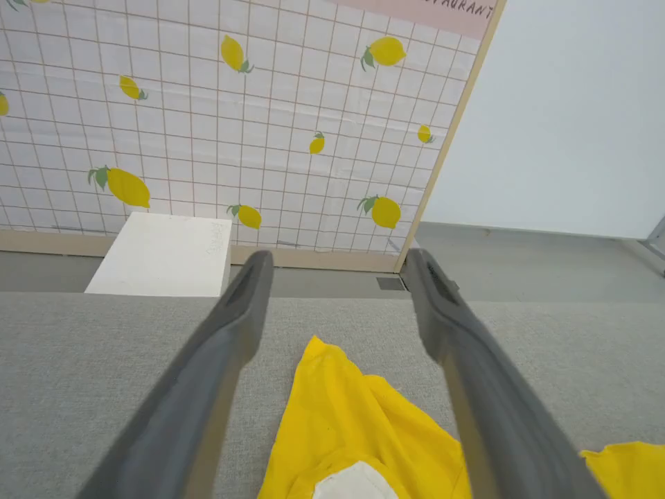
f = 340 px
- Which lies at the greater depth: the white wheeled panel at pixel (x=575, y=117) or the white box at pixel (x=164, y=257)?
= white wheeled panel
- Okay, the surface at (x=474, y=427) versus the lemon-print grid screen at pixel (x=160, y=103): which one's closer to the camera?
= surface at (x=474, y=427)
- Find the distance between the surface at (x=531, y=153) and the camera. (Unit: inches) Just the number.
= 40.6
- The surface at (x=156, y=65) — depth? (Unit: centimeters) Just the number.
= 57.2
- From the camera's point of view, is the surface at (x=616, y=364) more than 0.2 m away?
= Yes.
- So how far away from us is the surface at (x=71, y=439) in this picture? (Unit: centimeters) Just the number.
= 20.0
